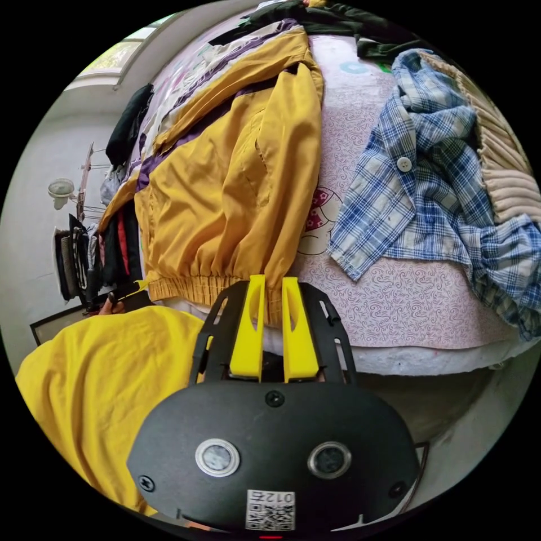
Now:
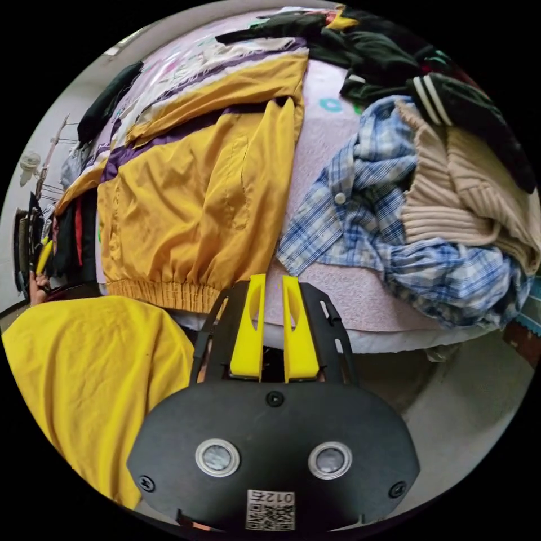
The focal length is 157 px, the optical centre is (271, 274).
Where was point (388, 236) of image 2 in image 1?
[473, 214]
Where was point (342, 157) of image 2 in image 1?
[392, 110]
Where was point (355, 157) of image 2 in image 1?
[407, 109]
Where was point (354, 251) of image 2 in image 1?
[433, 238]
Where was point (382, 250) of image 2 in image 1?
[468, 235]
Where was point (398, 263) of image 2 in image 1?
[491, 253]
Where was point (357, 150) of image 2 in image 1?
[405, 101]
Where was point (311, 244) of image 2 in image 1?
[375, 232]
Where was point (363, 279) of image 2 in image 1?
[445, 278]
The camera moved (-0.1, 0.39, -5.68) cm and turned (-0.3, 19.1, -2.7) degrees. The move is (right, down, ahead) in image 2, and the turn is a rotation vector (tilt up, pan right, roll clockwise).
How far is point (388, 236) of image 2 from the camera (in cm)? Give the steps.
Same point in image 1: (473, 214)
Lens distortion: too large to triangulate
Depth by eye ≈ 17.1 cm
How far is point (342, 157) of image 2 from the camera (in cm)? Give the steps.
Same point in image 1: (392, 110)
Lens distortion: too large to triangulate
Depth by eye ≈ 15.3 cm
